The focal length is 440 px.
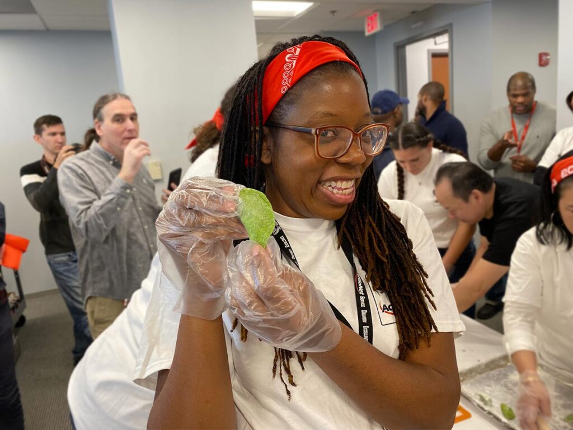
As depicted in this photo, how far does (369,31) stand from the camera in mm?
4926

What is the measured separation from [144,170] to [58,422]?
1.51 m

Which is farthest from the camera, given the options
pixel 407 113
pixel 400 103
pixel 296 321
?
pixel 407 113

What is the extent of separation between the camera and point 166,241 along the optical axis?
2.18 feet

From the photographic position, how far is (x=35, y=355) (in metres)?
3.33

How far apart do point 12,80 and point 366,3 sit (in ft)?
11.2

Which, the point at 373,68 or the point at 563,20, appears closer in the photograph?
the point at 563,20

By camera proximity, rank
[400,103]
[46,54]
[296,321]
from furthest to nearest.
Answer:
[46,54], [400,103], [296,321]

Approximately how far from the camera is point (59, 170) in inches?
80.6

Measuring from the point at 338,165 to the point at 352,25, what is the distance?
17.3 ft

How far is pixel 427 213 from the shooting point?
8.21 ft

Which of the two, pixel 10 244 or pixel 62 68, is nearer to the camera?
pixel 10 244

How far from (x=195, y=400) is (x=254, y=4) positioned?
4.20m

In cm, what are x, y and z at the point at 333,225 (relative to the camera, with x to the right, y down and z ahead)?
(9, 2, 86)

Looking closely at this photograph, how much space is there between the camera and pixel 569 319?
1.43 metres

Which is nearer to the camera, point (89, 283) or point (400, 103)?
point (89, 283)

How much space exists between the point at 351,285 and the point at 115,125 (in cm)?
171

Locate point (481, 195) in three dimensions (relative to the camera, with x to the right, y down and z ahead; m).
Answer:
(0.89, -0.09, 2.02)

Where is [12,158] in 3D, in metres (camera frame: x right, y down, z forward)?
(-2.49, -0.52, 4.01)

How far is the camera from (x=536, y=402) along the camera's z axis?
3.74 ft

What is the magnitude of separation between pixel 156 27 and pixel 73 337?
8.16ft

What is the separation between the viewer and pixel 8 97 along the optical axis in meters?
3.98

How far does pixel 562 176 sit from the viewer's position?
137 cm
